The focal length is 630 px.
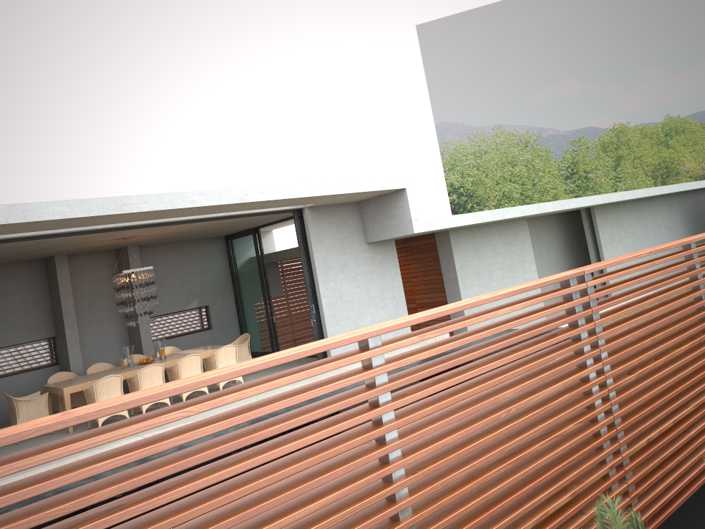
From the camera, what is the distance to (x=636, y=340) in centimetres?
459

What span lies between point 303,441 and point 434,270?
548 inches

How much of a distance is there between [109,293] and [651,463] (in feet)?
42.9

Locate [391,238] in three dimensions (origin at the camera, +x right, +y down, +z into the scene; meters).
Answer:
(0.82, -0.55, 13.11)

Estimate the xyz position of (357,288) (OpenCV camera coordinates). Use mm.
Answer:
(106, 505, 13420)

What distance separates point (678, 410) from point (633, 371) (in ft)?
2.29

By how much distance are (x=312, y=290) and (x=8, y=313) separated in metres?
6.50

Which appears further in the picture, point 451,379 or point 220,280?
point 220,280

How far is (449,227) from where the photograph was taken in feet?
43.4

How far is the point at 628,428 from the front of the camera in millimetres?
4358

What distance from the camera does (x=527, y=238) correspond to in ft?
57.4

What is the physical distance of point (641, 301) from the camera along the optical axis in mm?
4663

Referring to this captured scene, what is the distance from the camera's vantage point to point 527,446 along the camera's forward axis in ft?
11.8

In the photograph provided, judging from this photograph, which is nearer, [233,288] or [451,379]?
[451,379]

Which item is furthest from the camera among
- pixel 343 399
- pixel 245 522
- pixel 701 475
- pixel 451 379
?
pixel 701 475

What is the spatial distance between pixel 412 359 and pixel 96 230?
28.1 ft

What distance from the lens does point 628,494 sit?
4.17 metres

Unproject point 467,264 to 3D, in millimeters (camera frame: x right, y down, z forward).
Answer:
(2843, -6, 15737)

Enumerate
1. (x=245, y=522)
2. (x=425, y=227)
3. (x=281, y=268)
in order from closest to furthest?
(x=245, y=522) < (x=425, y=227) < (x=281, y=268)

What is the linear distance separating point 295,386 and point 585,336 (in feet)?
26.7

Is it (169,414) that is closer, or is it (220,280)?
(169,414)

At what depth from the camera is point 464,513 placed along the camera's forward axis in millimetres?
3163

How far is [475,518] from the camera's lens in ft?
10.6
